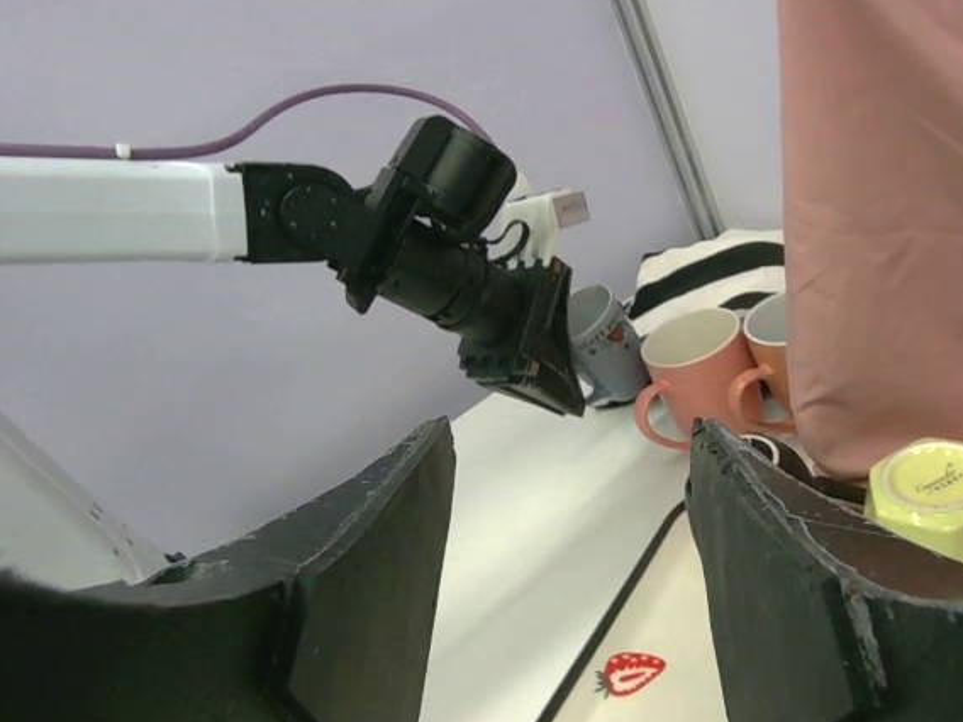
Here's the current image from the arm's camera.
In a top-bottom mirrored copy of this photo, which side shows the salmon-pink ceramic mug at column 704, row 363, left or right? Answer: right
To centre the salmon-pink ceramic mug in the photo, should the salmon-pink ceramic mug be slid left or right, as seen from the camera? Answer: left
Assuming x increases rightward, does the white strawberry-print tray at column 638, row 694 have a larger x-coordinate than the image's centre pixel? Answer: yes
